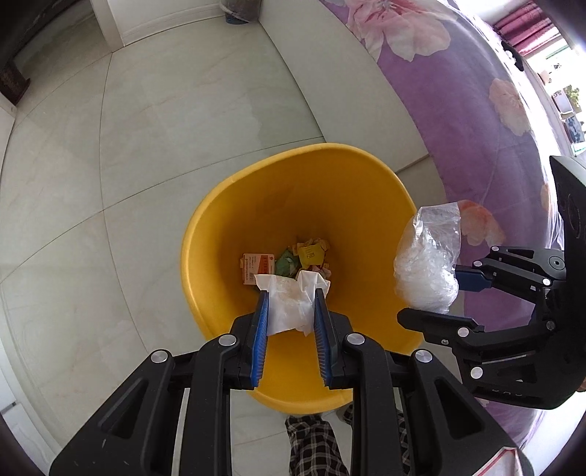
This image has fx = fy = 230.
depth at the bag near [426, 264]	11.8 centimetres
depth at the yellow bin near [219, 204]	17.1 centimetres
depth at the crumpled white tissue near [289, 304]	11.2 centimetres
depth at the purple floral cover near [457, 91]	16.3 centimetres
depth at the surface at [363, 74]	33.6 centimetres
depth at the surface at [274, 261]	35.7 centimetres
